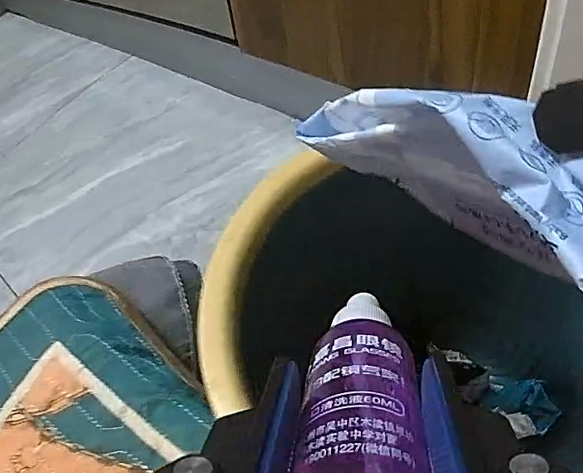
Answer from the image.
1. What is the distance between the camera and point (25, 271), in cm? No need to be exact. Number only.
62
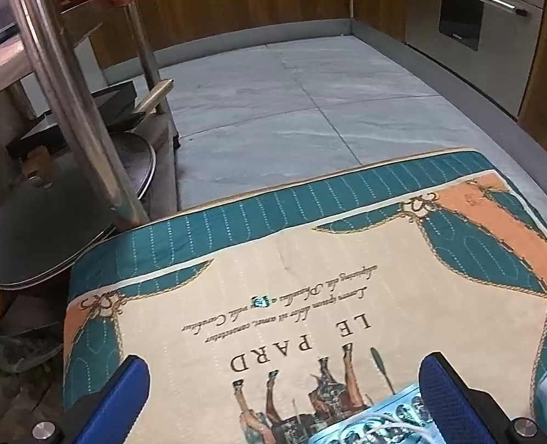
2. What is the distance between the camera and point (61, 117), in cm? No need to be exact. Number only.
23
